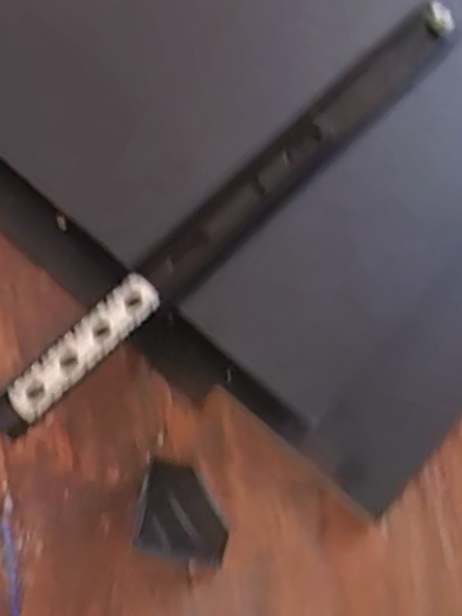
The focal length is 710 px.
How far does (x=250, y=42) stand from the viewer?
1.574 feet

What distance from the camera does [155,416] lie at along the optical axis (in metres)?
0.467

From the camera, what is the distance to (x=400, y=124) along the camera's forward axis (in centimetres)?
46.2

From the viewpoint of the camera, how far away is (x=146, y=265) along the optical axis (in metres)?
0.421

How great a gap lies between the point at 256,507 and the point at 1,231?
0.253 meters

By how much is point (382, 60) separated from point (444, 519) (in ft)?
0.981

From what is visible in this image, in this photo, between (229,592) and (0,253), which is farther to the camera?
(0,253)

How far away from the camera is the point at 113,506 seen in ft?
1.463

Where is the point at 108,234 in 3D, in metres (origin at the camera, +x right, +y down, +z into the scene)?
(-0.074, -0.044, 0.424)

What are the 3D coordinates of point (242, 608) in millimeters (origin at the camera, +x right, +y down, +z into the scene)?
(7, 183, 437)

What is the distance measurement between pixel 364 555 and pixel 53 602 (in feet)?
0.637

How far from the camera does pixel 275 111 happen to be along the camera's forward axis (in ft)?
1.528

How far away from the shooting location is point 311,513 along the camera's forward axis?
448 millimetres

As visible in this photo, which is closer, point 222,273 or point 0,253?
point 222,273

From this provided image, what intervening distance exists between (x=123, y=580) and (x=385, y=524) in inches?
6.53

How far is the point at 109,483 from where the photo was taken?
0.449 m

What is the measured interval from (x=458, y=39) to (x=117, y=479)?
0.367 metres

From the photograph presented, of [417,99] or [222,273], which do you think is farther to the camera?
[417,99]

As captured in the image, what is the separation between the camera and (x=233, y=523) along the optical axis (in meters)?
0.452

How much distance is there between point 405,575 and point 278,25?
1.203 feet

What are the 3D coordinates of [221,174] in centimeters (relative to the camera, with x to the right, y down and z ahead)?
(-0.6, -8.3, 44.3)
